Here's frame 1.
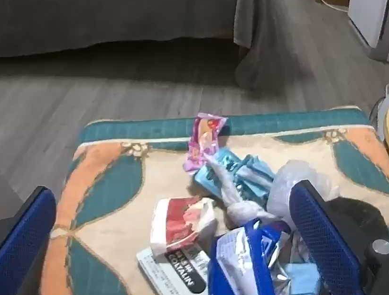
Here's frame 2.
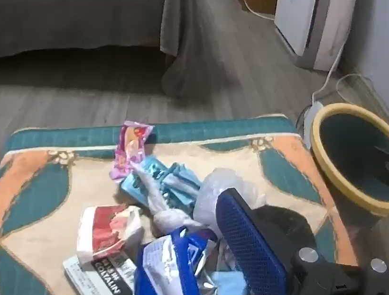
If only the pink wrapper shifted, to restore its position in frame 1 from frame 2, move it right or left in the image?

Right

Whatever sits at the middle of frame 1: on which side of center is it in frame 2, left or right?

Left

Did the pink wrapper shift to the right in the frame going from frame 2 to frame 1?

Yes

